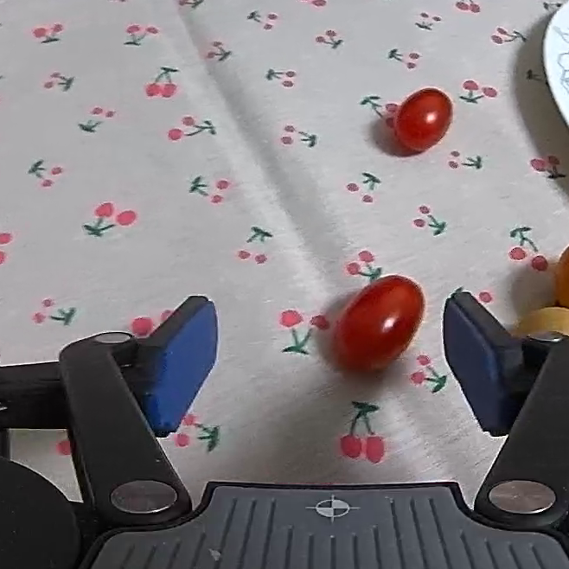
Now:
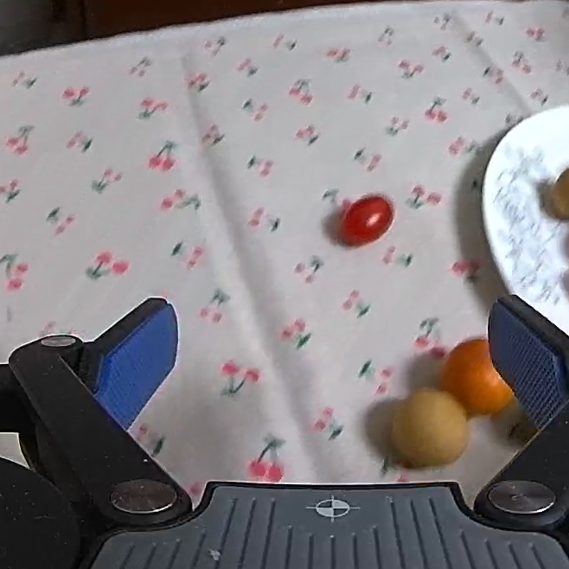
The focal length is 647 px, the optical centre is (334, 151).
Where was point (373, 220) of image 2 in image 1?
[430, 117]
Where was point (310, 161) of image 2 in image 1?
[339, 66]
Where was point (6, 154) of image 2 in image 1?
out of view
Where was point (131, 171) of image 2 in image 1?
[126, 104]
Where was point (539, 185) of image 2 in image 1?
out of view
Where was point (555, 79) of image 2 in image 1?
out of view
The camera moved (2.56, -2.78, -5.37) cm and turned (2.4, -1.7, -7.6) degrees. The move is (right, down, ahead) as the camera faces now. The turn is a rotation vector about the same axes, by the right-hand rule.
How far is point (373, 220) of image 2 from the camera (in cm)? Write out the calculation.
In image 1: (430, 117)
Lens distortion: small
With the camera's turn undone = (430, 117) rotated by (-2.4, 1.7, 7.6) degrees = (451, 158)
Disparity in x = 451 - 373 = 78 px
Pixels from centre = 451 - 334 = 117 px
Depth = (focal length * move right - pixels from centre * move ahead) / disparity = (647 * 2.56 - 117 * (-5.37)) / 78 = (1656.32 - (-628.29)) / 78 = 2284.61 / 78 = 29.3 cm
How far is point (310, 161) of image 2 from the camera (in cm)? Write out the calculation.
In image 1: (339, 66)
Lens distortion: small
With the camera's turn undone = (339, 66) rotated by (-2.4, 1.7, 7.6) degrees = (367, 96)
Disparity in y = 96 - 161 = -65 px
Pixels from centre = 96 - 151 = -55 px
Depth = (focal length * move down - pixels from centre * move ahead) / disparity = (647 * (-2.78) - (-55) * (-5.37)) / (-65) = (-1798.66 - 295.35) / (-65) = -2094.01 / (-65) = 32.2 cm
